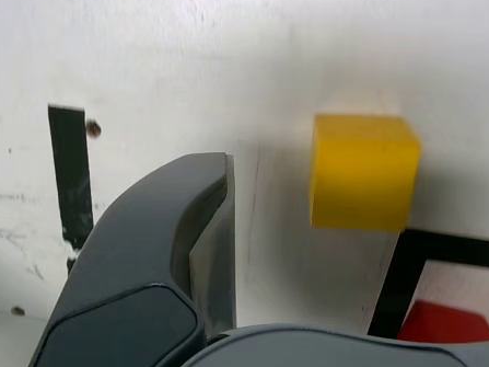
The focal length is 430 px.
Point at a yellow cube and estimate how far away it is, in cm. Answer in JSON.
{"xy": [367, 156], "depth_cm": 17.2}
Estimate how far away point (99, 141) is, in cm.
22.8
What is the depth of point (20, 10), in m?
0.20
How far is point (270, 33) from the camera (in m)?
0.19
